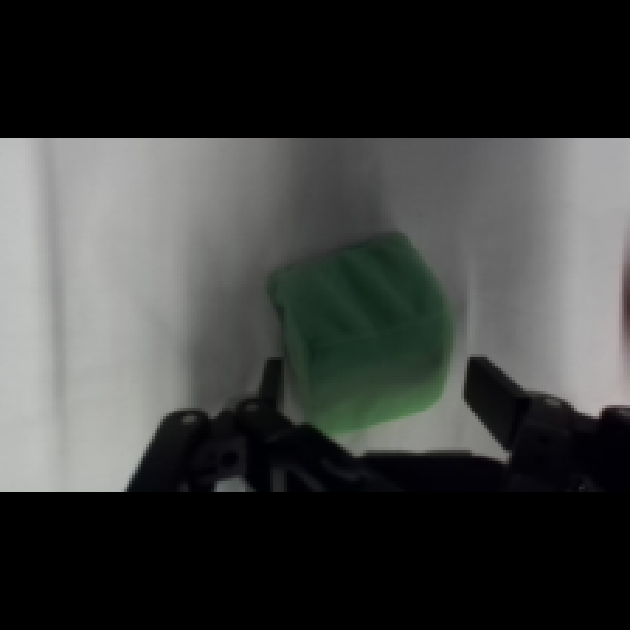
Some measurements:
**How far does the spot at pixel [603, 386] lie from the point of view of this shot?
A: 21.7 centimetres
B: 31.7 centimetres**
A

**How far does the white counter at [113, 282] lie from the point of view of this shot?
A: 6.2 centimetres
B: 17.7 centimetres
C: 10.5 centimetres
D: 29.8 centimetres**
B

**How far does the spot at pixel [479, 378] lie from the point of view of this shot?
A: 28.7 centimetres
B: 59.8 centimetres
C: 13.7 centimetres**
C

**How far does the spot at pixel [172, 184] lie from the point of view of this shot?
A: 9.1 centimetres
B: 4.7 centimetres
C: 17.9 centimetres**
C

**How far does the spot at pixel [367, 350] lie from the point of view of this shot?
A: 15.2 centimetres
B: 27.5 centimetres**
A

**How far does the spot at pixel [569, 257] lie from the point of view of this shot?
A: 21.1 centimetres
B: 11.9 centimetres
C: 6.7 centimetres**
A

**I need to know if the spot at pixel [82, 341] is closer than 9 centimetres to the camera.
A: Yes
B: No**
B

